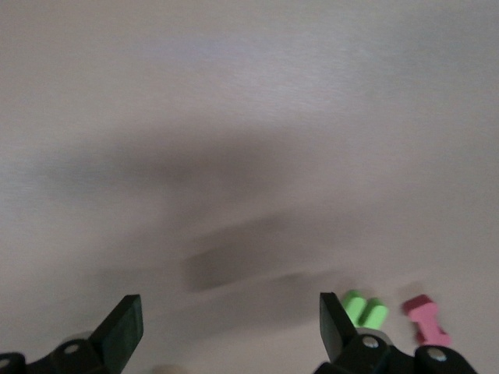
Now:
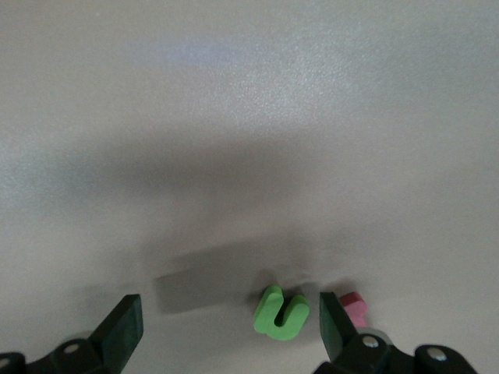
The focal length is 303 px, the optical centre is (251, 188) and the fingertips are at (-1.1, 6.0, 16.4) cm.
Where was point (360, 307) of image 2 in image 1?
[431, 309]
